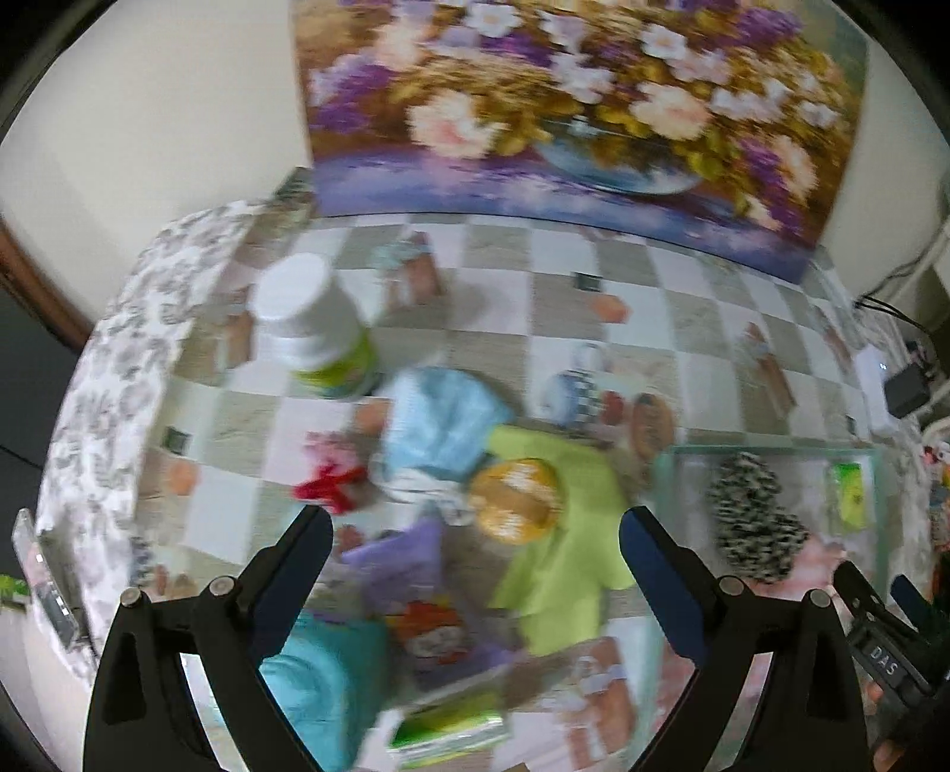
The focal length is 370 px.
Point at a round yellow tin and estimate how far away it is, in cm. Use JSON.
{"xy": [515, 494], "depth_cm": 21.1}
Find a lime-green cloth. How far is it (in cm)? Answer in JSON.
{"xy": [569, 570], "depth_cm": 19.8}
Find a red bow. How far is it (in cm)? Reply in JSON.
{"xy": [326, 486], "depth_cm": 21.5}
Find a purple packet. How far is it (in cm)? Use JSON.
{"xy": [410, 570], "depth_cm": 19.1}
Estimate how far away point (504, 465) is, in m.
0.223
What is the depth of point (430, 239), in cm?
32.6
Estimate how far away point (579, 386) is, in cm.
25.9
